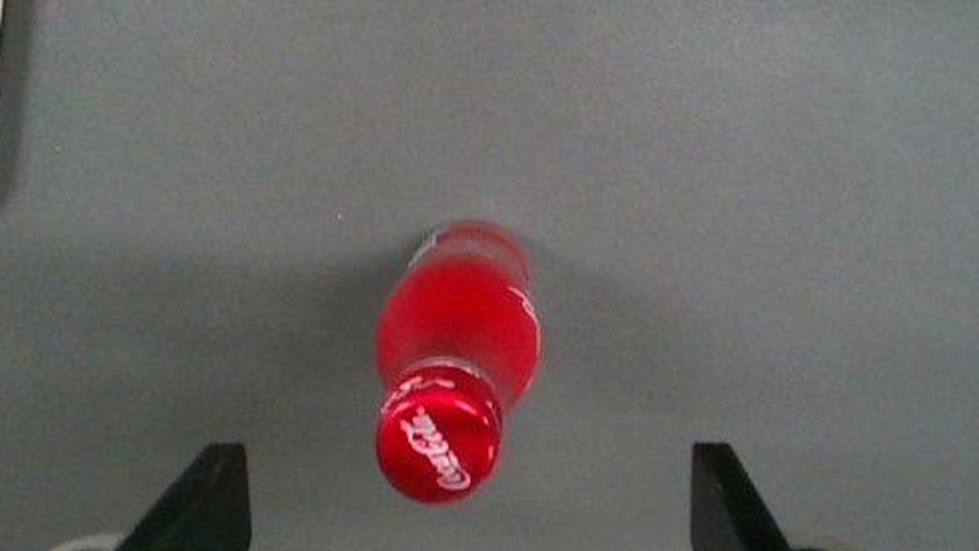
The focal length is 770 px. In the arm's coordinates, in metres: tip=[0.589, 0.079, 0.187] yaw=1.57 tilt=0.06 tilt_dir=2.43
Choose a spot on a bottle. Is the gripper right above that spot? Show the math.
Bottle: at (457, 331)
Spot straight below the gripper: (462, 441)
Gap right in the image ≈ -0.002 m
Gap up in the image ≈ 0.013 m
Image right, in the arm's axes = (cos(yaw), sin(yaw)) = (cos(1.57), sin(1.57)) = (0.001, 1.000)
Image up, in the arm's axes = (-sin(yaw), cos(yaw)) = (-1.000, 0.001)
Move = gap right × image right + gap up × image up = -0.002 × (0.001, 1.000) + 0.013 × (-1.000, 0.001) = (-0.013, -0.002) m
Target = tip + move = (0.589, 0.079) + (-0.013, -0.002) = (0.576, 0.077) m
Length of the move = √((-0.013)² + (-0.002)²) = 0.013 m
Lined up (within 0.02 m)? 0.013 < 0.02, so yes
